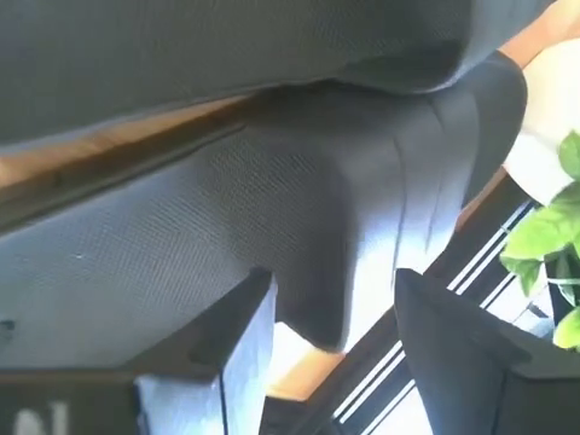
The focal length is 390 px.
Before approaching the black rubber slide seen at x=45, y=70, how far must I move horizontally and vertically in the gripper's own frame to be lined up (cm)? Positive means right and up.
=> (-8.4, 5.6)
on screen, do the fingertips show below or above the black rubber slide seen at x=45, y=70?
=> below
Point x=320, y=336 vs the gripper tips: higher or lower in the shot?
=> lower
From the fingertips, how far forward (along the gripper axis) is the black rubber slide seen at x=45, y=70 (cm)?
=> 2.1
